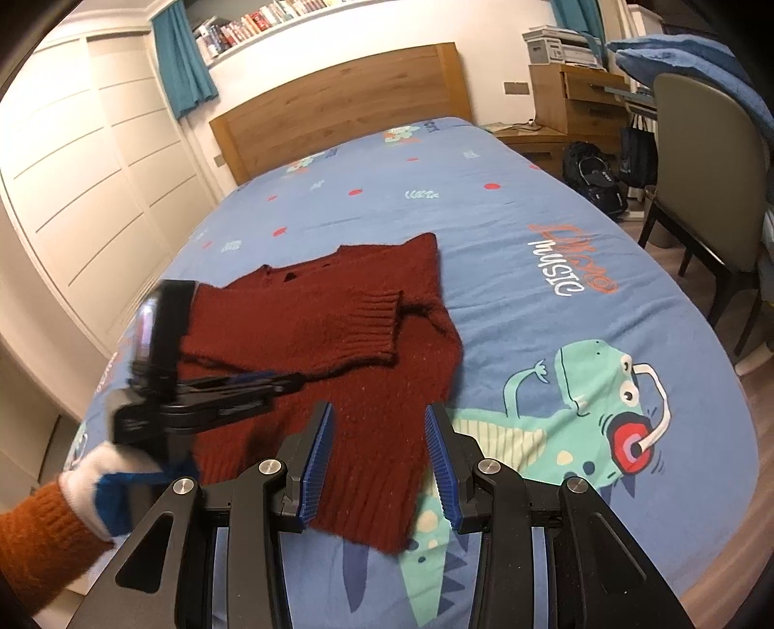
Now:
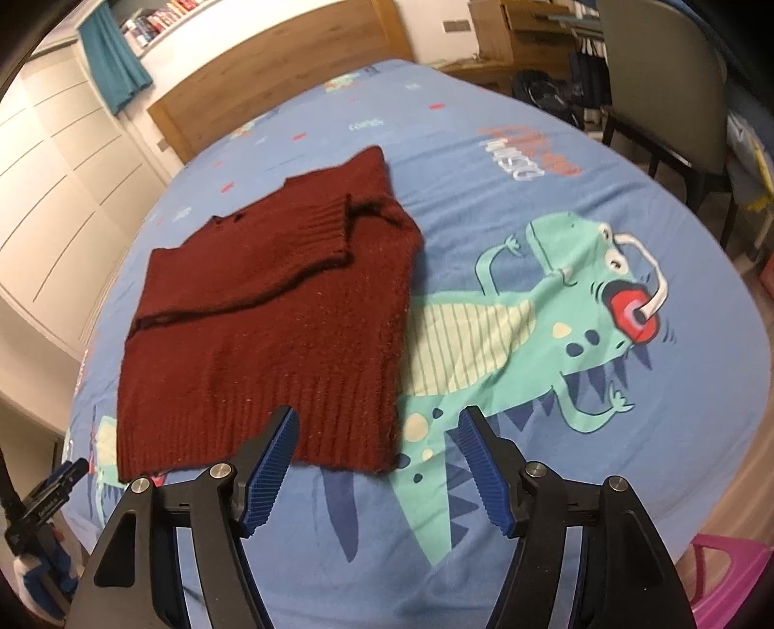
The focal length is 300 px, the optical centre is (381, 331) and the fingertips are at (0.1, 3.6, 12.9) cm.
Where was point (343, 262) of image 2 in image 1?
[389, 362]
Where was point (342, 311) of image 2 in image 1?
[381, 412]
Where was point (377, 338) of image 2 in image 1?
[410, 448]
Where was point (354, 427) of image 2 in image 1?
[378, 514]
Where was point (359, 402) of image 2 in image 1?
[385, 495]
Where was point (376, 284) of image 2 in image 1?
[415, 392]
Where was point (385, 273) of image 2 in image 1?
[426, 385]
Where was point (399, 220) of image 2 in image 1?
[445, 330]
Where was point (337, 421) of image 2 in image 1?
[364, 505]
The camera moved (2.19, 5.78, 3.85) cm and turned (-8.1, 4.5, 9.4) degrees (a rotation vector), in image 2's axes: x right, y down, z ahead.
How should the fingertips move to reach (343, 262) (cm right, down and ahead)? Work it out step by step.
Match in image 1: (389, 362)
Lens distortion: small
Without the rotation = (389, 362) rotated by (8.1, -4.5, -9.4) degrees = (367, 320)
Shift in y = 320 − 262 = 58 px
Pixels from centre = 320 − 331 = -11 px
Depth = (focal length × move down − pixels from centre × move ahead) / shift = (300 × 5.78 − (-11) × 3.85) / 58 = (1734 − (-42.35)) / 58 = 1776.35 / 58 = 30.6 cm
Right of the camera ≈ -4.0 cm
Down from the camera ≈ -7.2 cm
From the fingertips = (right, down, depth) − fingertips = (-4.0, -7.2, 30.6) − (0.1, 3.6, 12.9) = (-4.1, -10.8, 17.7) cm
Is that point where the fingertips would close? no
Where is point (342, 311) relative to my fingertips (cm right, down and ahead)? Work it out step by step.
Match in image 1: (381, 412)
Lens distortion: small
Without the rotation = (381, 412) rotated by (8.1, -4.5, -9.4) degrees = (367, 369)
Shift in y = 369 − 311 = 58 px
Pixels from centre = 369 − 331 = 38 px
Depth = (focal length × move down − pixels from centre × move ahead) / shift = (300 × 5.78 − 38 × 3.85) / 58 = (1734 − 146.3) / 58 = 1587.7 / 58 = 27.4 cm
Right of the camera = (x − centre x) × depth / focal length = (342 − 381) × 27.4 / 300 = -3.6 cm
Down from the camera = (y − centre y) × depth / focal length = (311 − 331) × 27.4 / 300 = -1.8 cm
From the fingertips = (right, down, depth) − fingertips = (-3.6, -1.8, 27.4) − (0.1, 3.6, 12.9) = (-3.7, -5.4, 14.5) cm
Is that point where the fingertips would close? no
